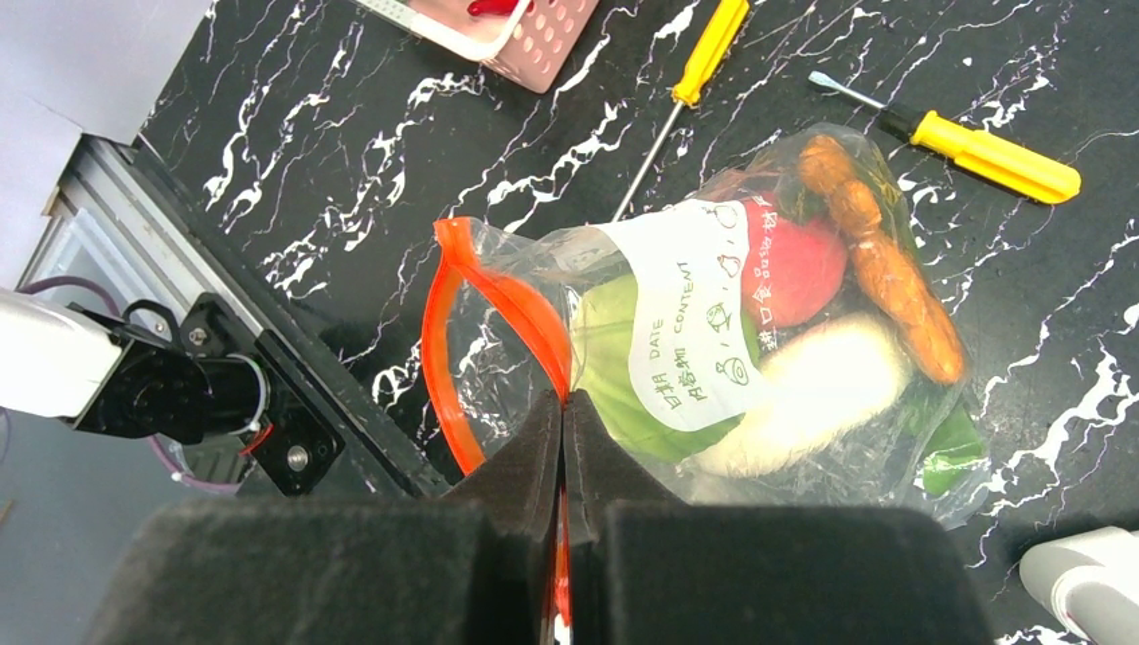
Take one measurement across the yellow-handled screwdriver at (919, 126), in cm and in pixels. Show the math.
Physical span ≈ 14.9 cm
Edge pixels: (810, 80), (1076, 193)
Span in pixels = √((1076 - 810)² + (193 - 80)²) = 289 px
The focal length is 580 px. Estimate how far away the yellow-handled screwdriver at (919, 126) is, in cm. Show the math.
Distance = focal length · physical span / span in pixels = 580 · 14.9 / 289 = 29.9 cm
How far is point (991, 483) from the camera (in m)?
0.312
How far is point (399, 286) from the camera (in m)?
0.445
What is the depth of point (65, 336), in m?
0.323
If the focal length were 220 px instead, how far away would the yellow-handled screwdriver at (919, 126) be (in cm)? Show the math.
Distance = focal length · physical span / span in pixels = 220 · 14.9 / 289 = 11.3 cm
